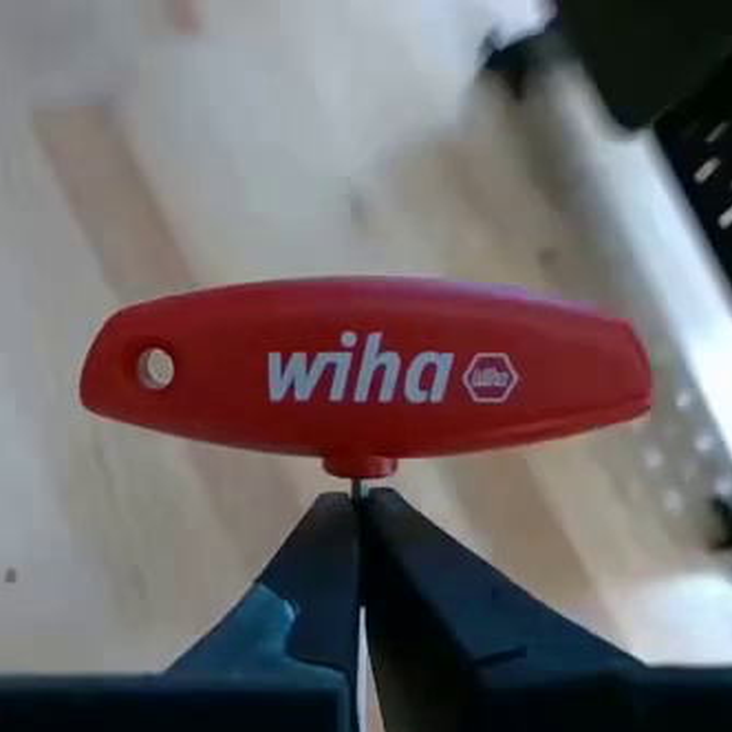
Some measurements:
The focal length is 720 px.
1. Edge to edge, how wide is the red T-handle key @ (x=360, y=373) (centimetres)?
2.6 cm
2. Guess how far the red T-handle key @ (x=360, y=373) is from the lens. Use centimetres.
9.1 cm
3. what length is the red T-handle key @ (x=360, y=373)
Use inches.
2.9 in
